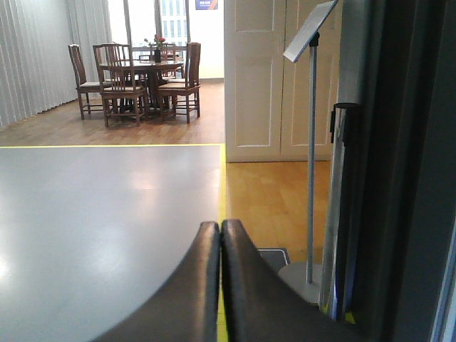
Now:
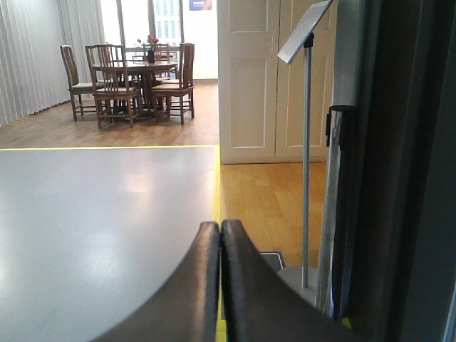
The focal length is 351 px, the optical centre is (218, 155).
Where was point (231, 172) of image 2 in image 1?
[236, 171]
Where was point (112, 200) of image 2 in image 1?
[119, 197]
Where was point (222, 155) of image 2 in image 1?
[228, 154]
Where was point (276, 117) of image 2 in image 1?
[282, 116]
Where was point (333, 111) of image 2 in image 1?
[337, 108]
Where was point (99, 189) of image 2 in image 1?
[106, 186]
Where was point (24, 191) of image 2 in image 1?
[33, 188]
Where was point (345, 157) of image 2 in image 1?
[349, 153]
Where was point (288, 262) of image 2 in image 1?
[293, 258]
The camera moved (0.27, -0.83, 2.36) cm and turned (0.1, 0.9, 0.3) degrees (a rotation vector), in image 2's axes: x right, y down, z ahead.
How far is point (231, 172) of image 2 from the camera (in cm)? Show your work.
Match in image 1: (236, 171)
Lens distortion: small
With the camera's turn undone = (236, 171) rotated by (-0.1, -0.9, -0.3) degrees = (231, 172)
Parallax in x = 231 - 231 = 0 px, too small to triangulate
Depth by eye: about 295.1 cm
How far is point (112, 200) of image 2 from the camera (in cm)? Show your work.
Match in image 1: (119, 197)
Lens distortion: small
With the camera's turn undone = (119, 197) rotated by (-0.1, -0.9, -0.3) degrees = (113, 198)
Parallax in y = 198 - 200 = -2 px, too small to triangulate
Depth by eye: about 240.4 cm
